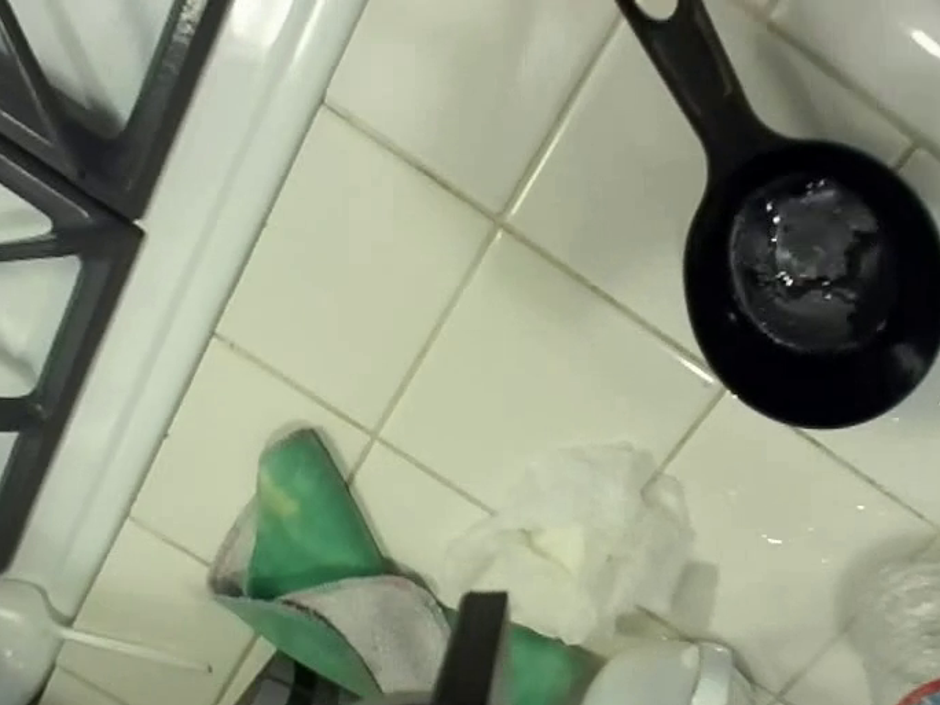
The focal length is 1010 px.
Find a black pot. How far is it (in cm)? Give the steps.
Location: (814, 252)
Opposite edges: (692, 222), (896, 175)
Size in the image = sqrt((896 - 692)^2 + (222 - 175)^2) = 209 px
True size: about 7.0 cm
Depth = focal length * true size / size in the image = 1010 * 7.0 / 209 = 33.8 cm
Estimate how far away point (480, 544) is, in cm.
46.2
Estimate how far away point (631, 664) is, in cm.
44.9
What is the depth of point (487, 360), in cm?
42.8
